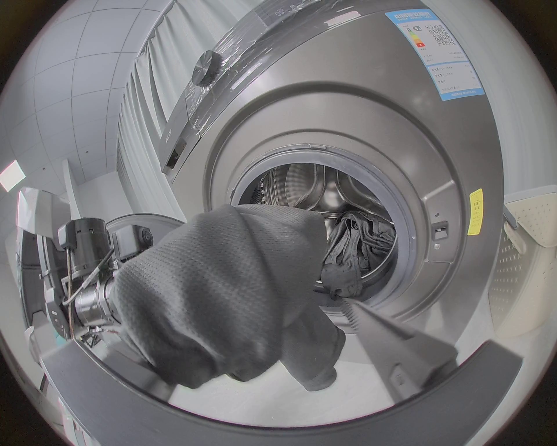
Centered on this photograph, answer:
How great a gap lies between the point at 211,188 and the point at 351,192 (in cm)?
36.6

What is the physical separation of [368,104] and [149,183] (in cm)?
185.3

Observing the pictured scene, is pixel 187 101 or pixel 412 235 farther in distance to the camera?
pixel 187 101

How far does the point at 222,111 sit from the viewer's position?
0.594 ft

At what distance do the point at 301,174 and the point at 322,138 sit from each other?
1.054 feet

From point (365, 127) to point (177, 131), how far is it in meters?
0.33

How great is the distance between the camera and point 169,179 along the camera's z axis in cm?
34.8

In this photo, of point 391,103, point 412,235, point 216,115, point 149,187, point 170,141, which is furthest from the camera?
point 149,187

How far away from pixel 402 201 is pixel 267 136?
0.18 metres

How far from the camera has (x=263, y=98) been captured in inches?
5.95

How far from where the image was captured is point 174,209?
3.859 ft

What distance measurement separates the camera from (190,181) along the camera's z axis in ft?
0.98

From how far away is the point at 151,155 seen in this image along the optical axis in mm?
1037

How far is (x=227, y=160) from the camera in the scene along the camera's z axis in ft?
0.76

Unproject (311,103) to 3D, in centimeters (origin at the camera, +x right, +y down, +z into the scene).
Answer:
(3.6, -13.0, 13.6)

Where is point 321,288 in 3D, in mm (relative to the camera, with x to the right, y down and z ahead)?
(103, 158, 337)

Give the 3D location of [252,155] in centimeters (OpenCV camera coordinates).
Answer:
(-3.8, -9.8, 20.7)

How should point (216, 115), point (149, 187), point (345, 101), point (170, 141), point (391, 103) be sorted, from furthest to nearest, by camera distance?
point (149, 187)
point (170, 141)
point (216, 115)
point (345, 101)
point (391, 103)

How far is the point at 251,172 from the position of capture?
0.21 metres

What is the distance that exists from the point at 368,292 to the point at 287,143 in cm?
28.4

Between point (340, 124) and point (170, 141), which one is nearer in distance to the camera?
point (340, 124)

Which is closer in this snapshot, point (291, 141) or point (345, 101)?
point (345, 101)

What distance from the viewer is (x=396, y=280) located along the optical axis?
0.17 metres
